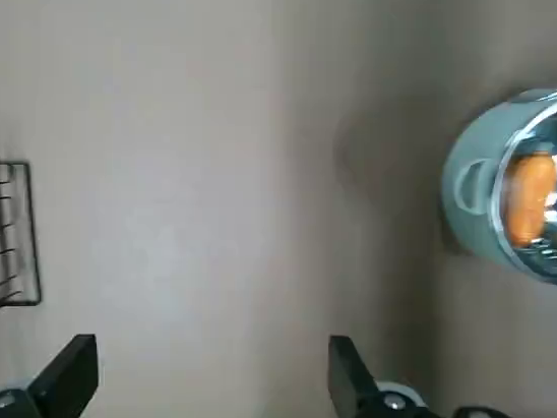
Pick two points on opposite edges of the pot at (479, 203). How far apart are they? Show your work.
Actual span ≈ 22.3 cm
Opposite edges: (500, 103), (500, 263)
Span in pixels = 263 - 103 = 160 px
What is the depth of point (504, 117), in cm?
50.9
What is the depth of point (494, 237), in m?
0.49
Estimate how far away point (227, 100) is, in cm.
58.5
